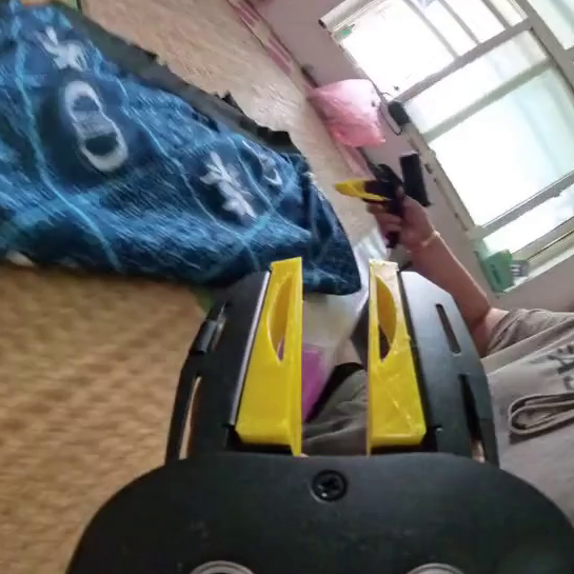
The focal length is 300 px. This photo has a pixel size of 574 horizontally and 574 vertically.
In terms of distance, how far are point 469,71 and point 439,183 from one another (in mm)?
717

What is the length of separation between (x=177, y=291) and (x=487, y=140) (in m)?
1.838

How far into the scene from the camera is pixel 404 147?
1.427 meters

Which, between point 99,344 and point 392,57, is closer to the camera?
point 99,344

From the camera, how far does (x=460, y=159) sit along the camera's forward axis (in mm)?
1422

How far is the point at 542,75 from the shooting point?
0.994m

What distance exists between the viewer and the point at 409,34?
122.8cm

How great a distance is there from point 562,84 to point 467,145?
775mm

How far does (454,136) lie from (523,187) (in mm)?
539

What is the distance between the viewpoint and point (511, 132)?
1.235 m

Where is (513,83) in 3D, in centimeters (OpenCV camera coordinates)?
(125.7, -116.1, 110.5)

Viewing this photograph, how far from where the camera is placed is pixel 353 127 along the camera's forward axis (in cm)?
101.9

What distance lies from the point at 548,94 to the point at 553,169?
466mm

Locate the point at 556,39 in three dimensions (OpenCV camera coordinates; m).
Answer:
(1.495, -1.425, 0.828)

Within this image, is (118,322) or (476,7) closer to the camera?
(118,322)

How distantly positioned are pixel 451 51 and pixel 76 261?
196.2 centimetres

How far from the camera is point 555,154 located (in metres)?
1.158

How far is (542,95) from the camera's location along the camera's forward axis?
3.446 ft

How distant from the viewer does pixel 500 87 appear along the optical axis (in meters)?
1.150

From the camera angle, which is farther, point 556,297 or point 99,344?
point 556,297

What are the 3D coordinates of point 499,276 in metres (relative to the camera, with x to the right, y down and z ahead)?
(1.202, -0.039, 1.408)
